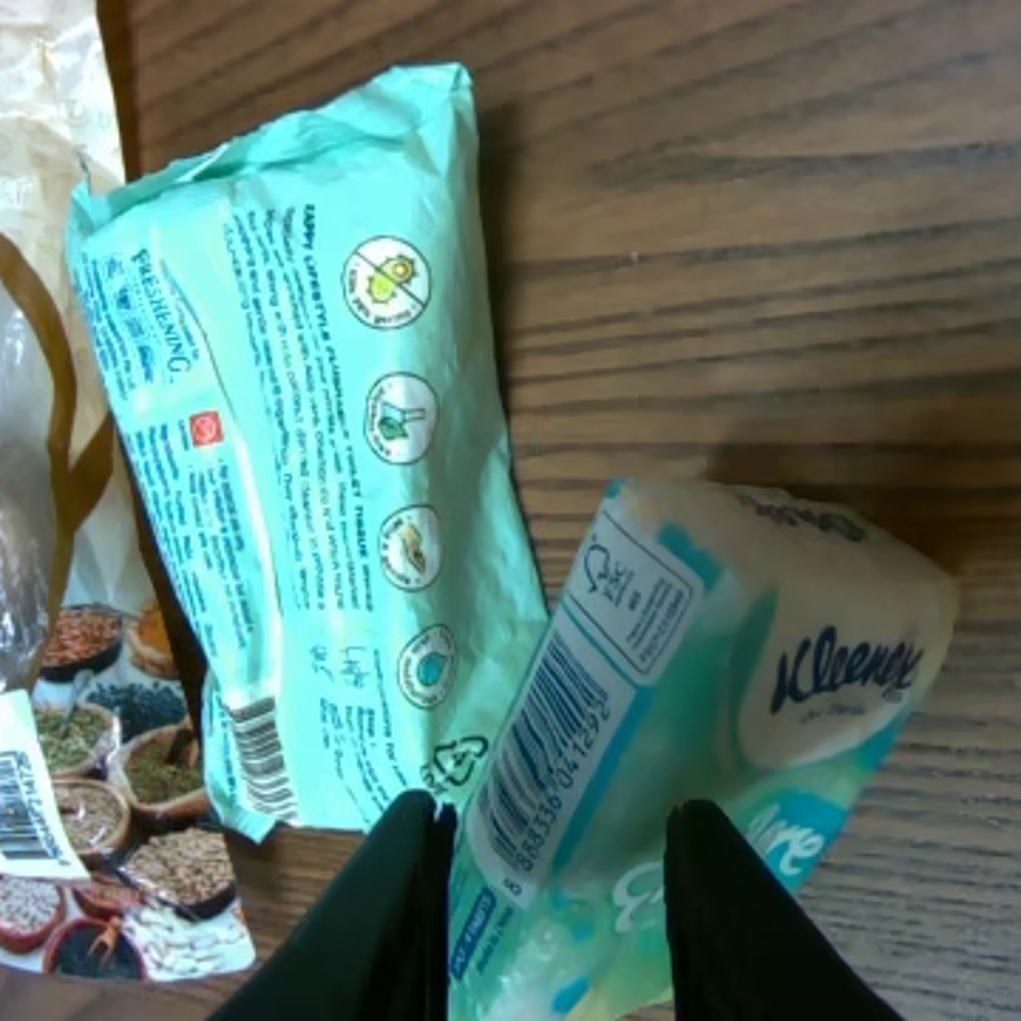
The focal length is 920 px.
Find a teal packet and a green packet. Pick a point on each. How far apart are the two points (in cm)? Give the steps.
Teal packet: pixel (735, 667), depth ≈ 9.2 cm
Green packet: pixel (273, 268), depth ≈ 13.6 cm
Offset in the image plane ≈ 8.0 cm
Depth offset = 13.6 - 9.2 = 4.4 cm
Distance = sqrt(offset in the image plane^2 + depth offset^2) = sqrt(8.0^2 + 4.4^2) = 9.1 cm
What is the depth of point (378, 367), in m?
0.130
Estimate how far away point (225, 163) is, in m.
0.141
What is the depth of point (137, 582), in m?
0.181
